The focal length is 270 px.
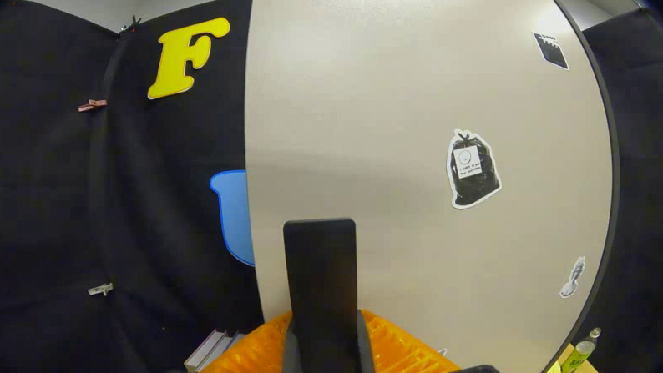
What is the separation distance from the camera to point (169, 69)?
26.89 inches

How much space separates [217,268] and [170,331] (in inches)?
15.73

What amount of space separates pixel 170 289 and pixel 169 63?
2.712ft

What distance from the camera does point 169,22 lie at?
0.681m

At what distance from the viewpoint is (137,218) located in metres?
0.695

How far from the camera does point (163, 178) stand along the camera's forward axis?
69.4 cm

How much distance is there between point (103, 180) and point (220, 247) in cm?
48.8

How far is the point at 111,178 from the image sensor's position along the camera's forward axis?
26.76 inches

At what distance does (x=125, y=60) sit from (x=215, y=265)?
903 millimetres

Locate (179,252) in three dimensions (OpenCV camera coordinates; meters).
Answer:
(-0.447, 0.218, 0.697)

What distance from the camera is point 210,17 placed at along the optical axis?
678 mm

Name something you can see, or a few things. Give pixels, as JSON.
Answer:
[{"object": "small bottle", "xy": [579, 355]}]

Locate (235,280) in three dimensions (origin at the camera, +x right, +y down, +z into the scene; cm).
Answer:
(-27.3, 30.3, 69.6)

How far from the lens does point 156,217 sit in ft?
2.283

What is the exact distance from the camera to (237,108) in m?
0.682
